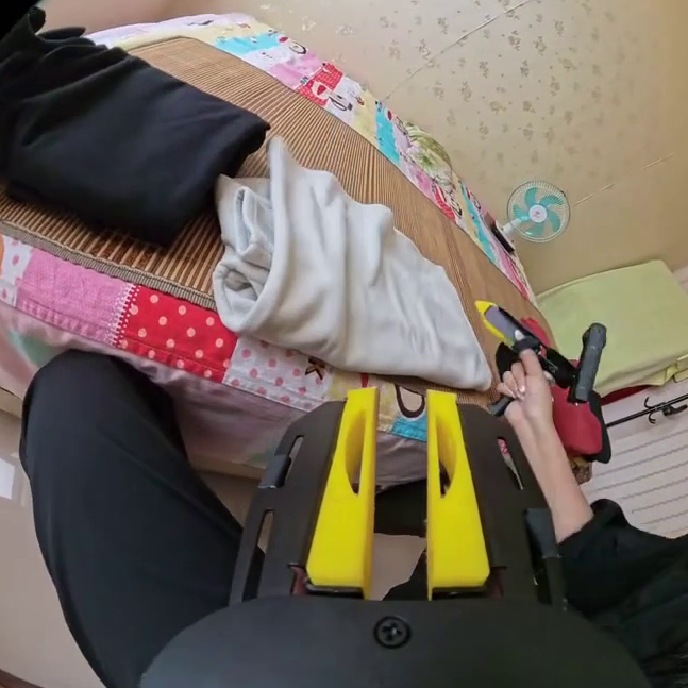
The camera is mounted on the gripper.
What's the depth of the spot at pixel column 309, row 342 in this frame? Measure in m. about 0.306m
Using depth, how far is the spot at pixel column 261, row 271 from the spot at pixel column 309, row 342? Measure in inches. about 3.3in
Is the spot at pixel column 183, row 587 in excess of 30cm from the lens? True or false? false
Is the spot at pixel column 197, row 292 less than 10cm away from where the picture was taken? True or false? false
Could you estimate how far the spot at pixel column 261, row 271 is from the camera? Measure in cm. about 28.7cm
